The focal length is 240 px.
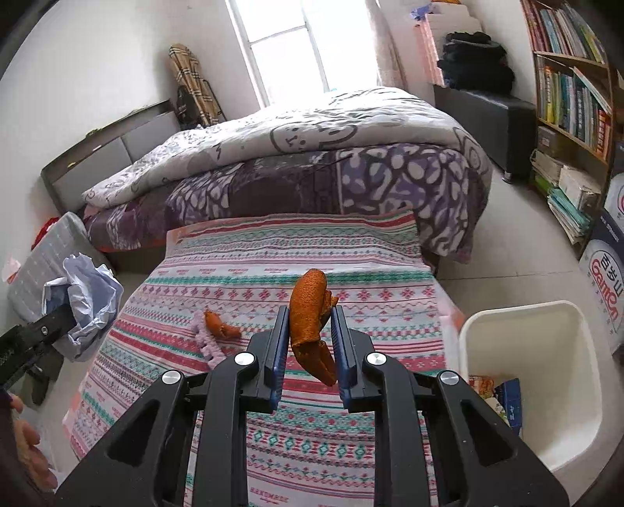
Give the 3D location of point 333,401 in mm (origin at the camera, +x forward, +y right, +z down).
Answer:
(215, 22, 151)

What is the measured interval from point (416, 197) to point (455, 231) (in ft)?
0.32

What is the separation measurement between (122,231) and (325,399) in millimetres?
1009

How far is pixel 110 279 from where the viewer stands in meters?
0.13

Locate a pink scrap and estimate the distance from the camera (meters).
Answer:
[206,344], 0.296 meters

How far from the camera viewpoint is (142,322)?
0.36m

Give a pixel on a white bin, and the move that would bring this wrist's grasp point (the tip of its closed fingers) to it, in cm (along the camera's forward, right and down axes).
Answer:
(507, 323), offset (9.7, 25.2, 5.3)

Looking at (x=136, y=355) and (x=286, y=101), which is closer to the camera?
(x=136, y=355)

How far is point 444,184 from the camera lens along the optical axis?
0.38 metres

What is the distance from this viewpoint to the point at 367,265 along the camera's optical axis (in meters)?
0.34

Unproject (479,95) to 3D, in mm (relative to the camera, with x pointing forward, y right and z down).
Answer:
(827, 884, -843)

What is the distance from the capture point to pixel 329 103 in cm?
94.0

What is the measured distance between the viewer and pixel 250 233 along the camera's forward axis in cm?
48.1

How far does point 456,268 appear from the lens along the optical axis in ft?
1.97

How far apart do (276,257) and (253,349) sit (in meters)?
0.32

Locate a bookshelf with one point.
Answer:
(573, 90)

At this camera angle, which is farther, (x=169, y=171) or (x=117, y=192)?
(x=117, y=192)

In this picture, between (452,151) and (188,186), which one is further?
(188,186)

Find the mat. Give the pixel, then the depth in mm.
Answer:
(296, 436), 193 mm

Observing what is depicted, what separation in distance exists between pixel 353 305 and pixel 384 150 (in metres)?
0.31

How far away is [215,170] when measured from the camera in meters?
0.64
